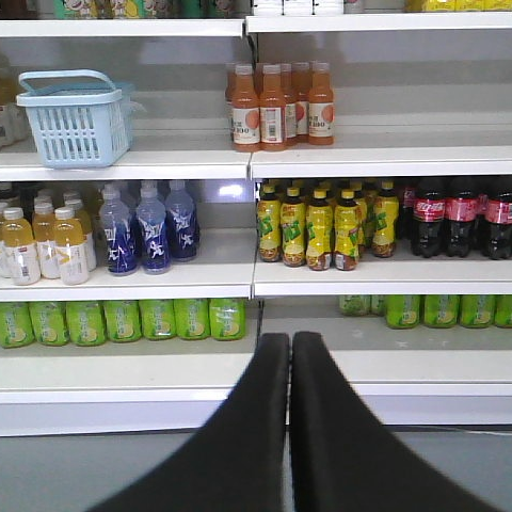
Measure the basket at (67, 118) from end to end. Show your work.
Real size ≈ 21.9 cm
Endpoints: (29, 118), (129, 118)
Apparent size = 129 − 29 = 100 px
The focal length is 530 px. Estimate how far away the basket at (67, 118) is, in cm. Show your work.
Depth = focal length × real size ÷ apparent size = 530 × 21.9 ÷ 100 = 116.1 cm
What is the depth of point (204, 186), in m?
1.55
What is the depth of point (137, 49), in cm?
140.4
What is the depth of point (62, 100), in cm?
105.0
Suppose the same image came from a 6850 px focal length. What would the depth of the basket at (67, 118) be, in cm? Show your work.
Depth = focal length × real size ÷ apparent size = 6850 × 21.9 ÷ 100 = 1500.2 cm
